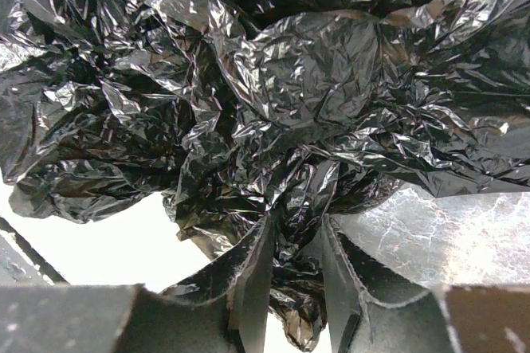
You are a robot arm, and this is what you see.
How much lateral travel brings the tool tip in line with the black trash bag seen at (249, 104)? Use millimetres. Digits only. Positive means left.
=> +13
